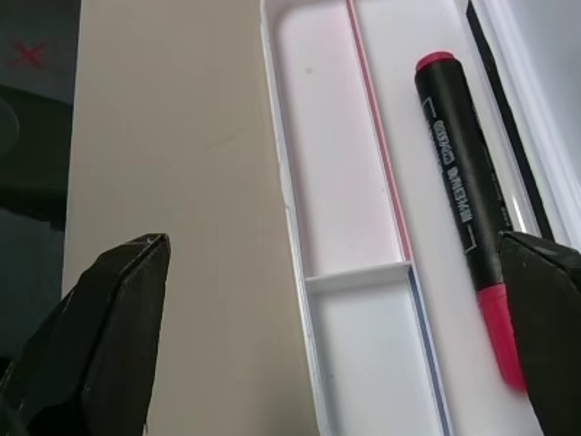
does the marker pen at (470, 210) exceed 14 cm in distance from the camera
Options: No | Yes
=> Yes
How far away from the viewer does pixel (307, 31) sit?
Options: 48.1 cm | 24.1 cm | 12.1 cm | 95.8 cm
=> 24.1 cm
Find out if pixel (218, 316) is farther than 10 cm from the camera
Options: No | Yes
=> Yes
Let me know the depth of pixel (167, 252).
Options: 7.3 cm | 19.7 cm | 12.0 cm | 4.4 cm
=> 12.0 cm
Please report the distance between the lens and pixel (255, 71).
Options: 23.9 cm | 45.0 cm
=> 23.9 cm
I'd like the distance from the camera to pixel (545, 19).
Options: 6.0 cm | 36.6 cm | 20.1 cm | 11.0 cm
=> 20.1 cm
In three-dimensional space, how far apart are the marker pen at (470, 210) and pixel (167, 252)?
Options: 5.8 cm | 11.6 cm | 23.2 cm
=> 11.6 cm
